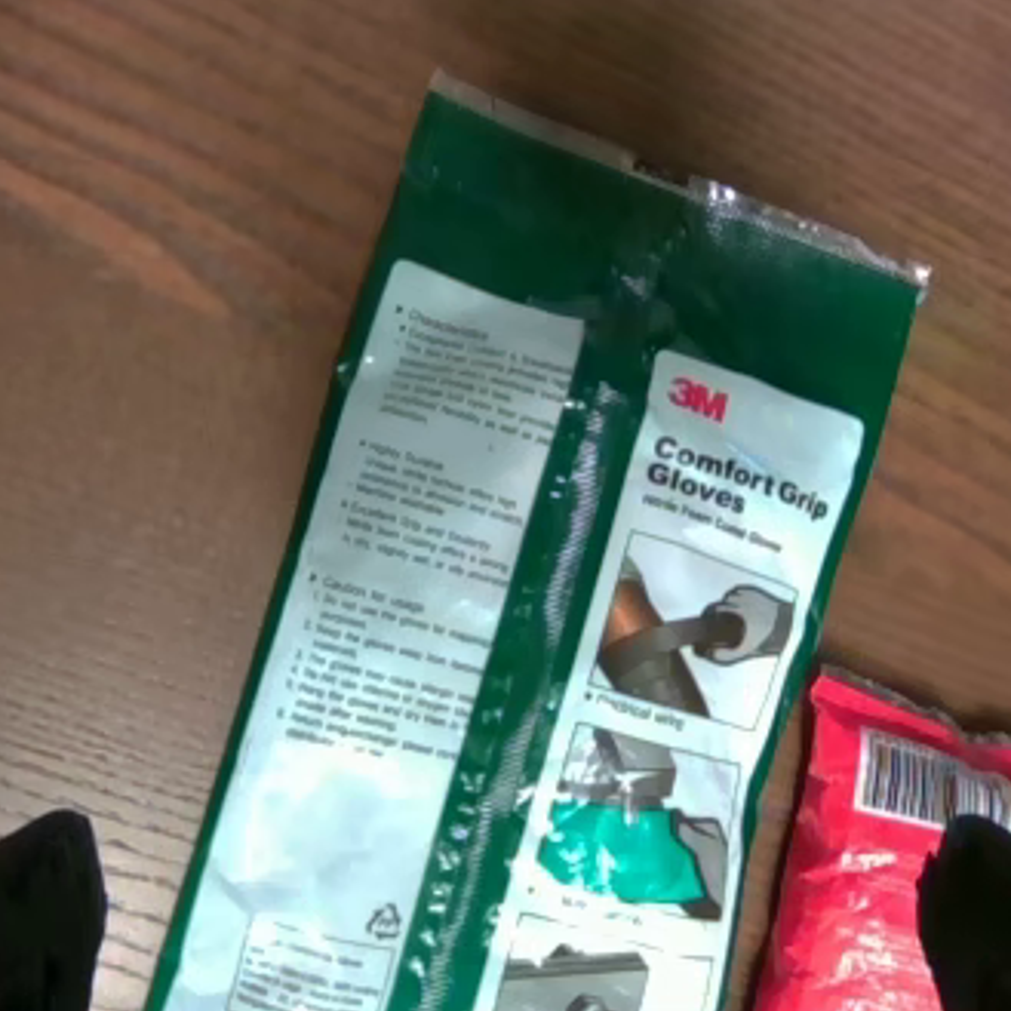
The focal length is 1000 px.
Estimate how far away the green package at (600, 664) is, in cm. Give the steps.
True size ≈ 13.0 cm
Endpoints: (281, 570), (782, 718)
Apparent size = √((782 − 281)² + (718 − 570)²) = 522 px
Distance = focal length × true size ÷ apparent size = 1000 × 13.0 ÷ 522 = 24.9 cm
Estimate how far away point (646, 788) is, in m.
0.241
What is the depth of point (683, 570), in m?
0.246
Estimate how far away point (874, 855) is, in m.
0.240
